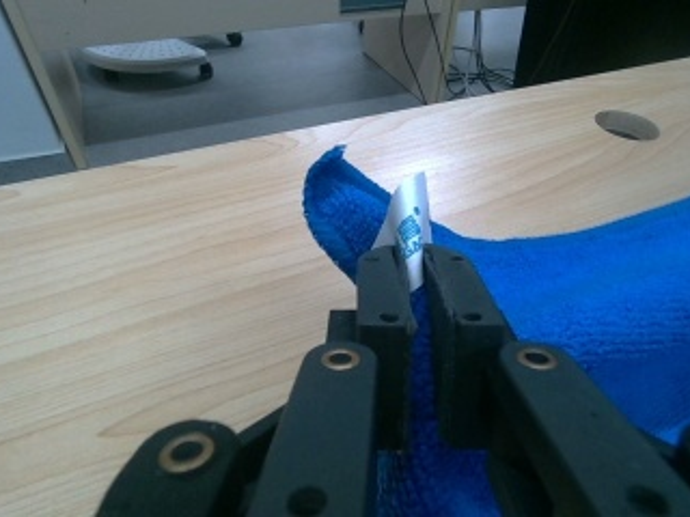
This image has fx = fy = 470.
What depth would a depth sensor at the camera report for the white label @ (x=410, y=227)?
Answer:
12.9 cm
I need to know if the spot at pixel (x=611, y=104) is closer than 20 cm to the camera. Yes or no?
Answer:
no
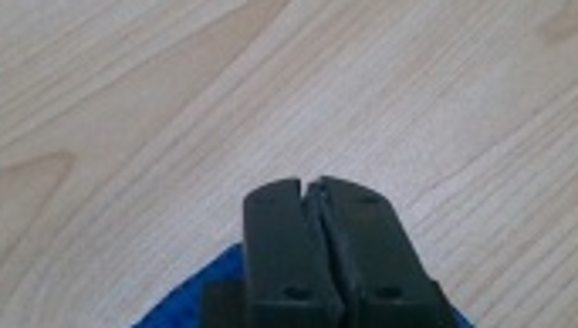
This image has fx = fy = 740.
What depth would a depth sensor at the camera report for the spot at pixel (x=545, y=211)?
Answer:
16.6 cm
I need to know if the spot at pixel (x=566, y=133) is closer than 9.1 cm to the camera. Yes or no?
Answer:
no
